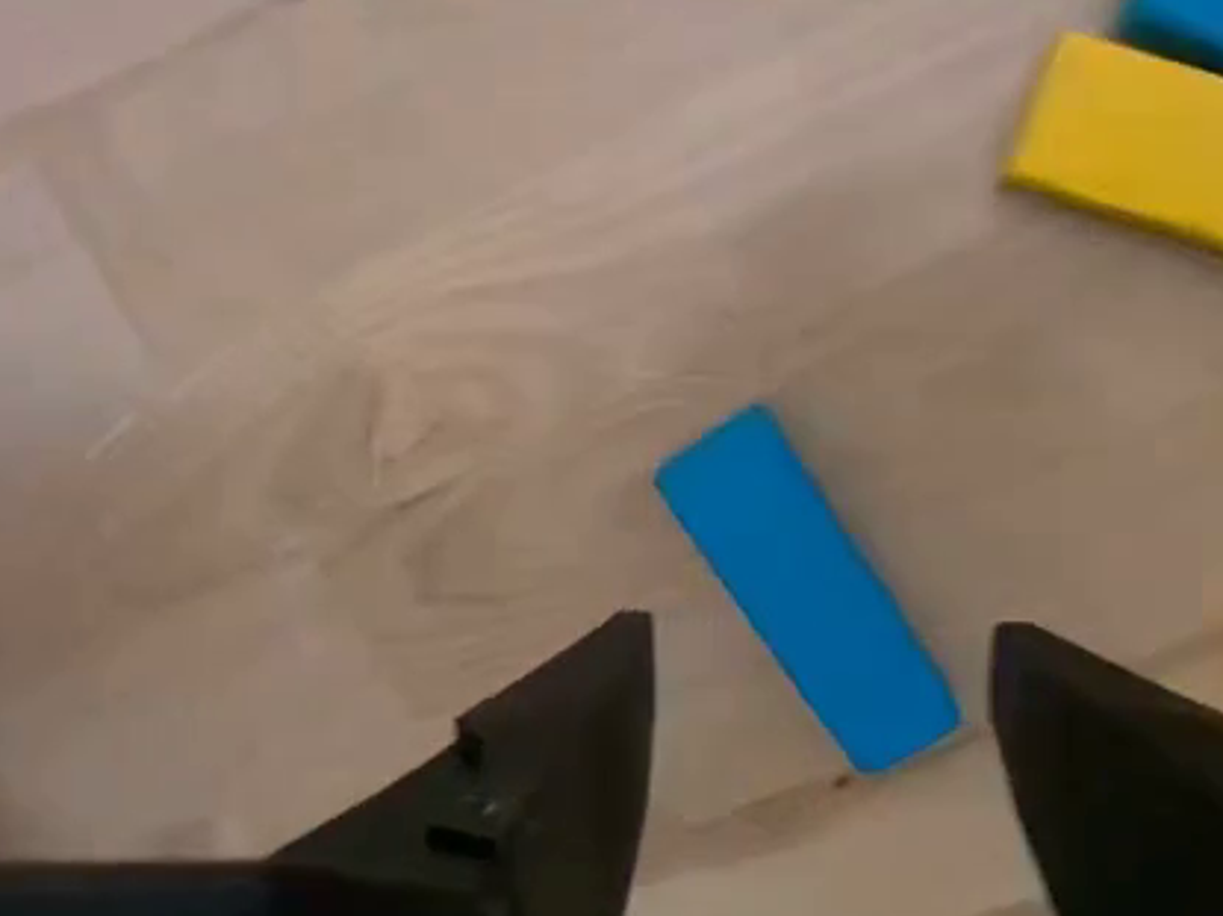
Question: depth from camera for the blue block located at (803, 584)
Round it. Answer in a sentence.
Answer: From the lens, the blue block located at (803, 584) is about 18 cm away.

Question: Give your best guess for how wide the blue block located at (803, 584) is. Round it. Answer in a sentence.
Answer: The real-world width of the blue block located at (803, 584) is close to 3 cm.

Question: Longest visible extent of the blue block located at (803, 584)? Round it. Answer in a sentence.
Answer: End to end, the blue block located at (803, 584) spans about 8 cm.

